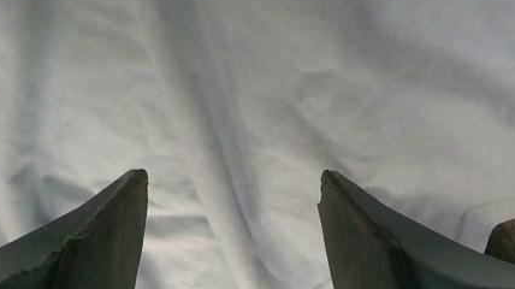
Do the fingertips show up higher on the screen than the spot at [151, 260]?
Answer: yes
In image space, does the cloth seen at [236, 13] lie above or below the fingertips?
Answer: above
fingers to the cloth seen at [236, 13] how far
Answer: 0.069 metres
